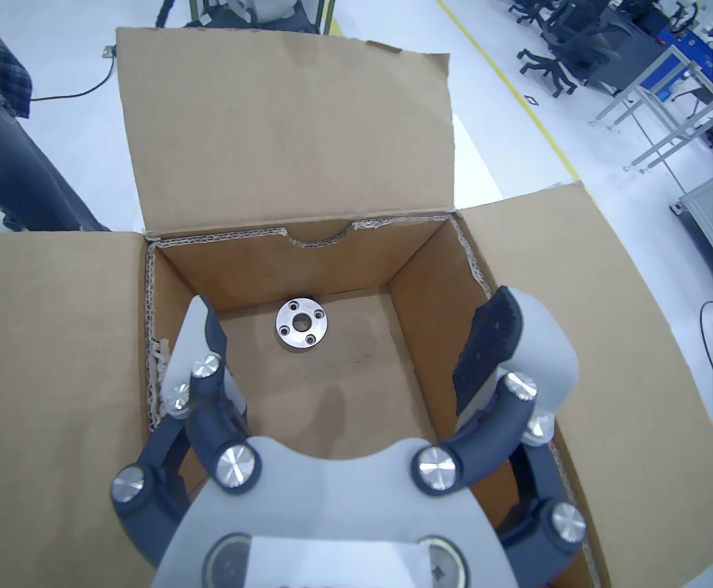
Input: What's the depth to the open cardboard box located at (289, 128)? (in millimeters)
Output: 178 millimeters.
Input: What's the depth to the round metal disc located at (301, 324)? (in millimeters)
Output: 313 millimeters.
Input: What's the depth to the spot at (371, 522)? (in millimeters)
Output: 51 millimeters.
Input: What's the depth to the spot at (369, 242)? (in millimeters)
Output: 226 millimeters.
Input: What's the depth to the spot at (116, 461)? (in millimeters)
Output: 117 millimeters.
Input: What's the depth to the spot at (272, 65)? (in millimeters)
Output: 171 millimeters.
